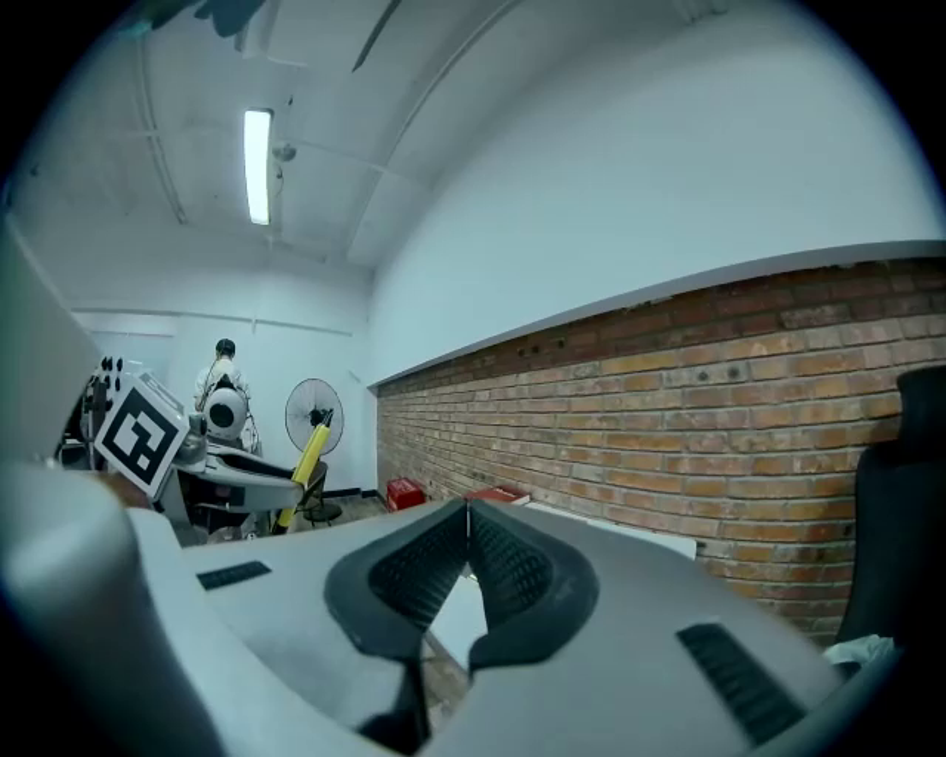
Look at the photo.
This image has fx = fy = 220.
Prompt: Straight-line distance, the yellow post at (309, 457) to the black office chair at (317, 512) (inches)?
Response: 88.5

